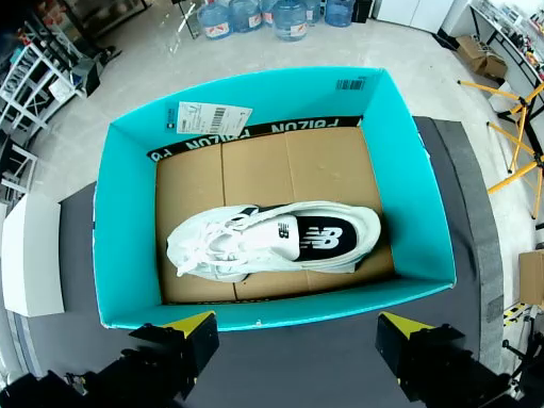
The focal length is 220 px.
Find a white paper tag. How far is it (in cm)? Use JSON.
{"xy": [198, 118], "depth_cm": 27.8}
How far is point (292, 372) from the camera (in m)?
0.32
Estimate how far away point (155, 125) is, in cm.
25.8
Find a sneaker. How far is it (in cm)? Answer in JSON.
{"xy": [224, 243], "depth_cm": 25.5}
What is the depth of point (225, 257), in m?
0.25
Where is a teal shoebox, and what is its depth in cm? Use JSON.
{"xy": [293, 99], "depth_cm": 27.9}
